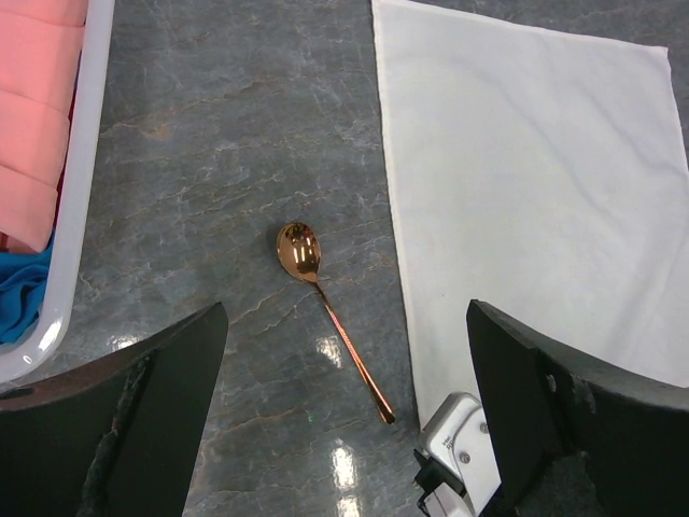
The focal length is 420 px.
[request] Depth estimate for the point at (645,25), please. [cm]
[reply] 61.4 cm
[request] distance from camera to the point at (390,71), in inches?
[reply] 17.8 in
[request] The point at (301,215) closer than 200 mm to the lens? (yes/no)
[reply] no
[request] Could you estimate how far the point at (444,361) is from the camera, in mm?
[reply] 428 mm
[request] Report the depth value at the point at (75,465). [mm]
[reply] 69 mm
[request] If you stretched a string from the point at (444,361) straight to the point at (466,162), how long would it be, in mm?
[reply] 219 mm
